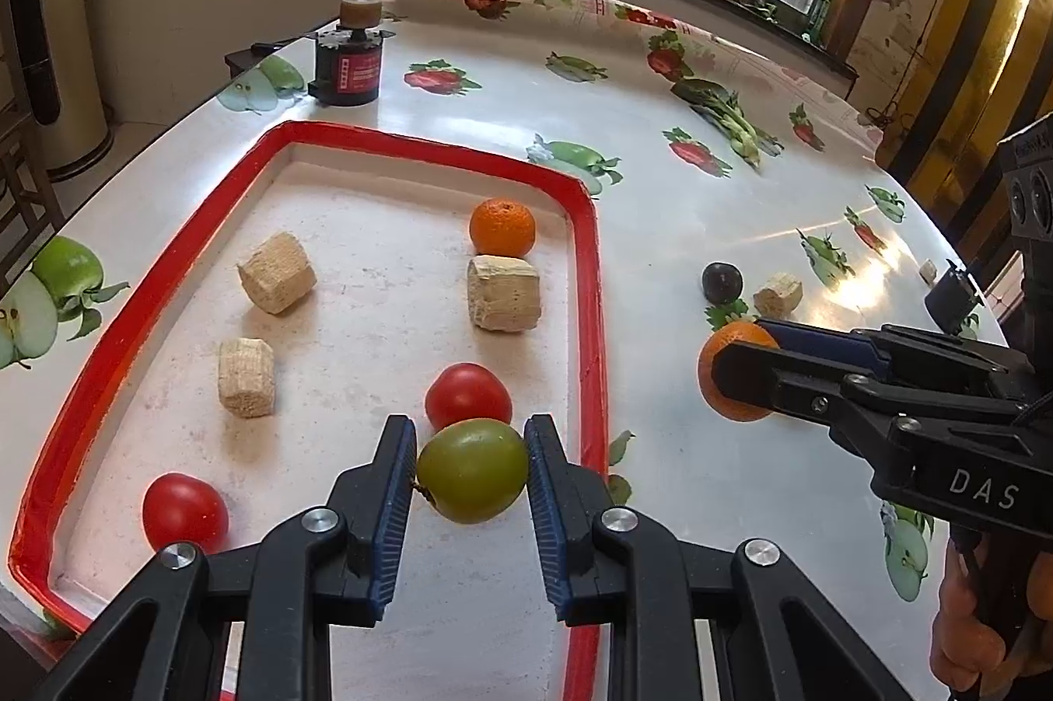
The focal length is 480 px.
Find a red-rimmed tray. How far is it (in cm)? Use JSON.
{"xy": [588, 230], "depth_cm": 26.7}
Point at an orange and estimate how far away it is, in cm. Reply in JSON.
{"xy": [503, 228], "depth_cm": 25.0}
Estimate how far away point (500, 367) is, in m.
0.223
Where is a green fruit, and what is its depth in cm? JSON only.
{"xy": [472, 470], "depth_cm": 10.4}
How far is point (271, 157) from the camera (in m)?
0.281
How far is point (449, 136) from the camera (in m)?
0.361
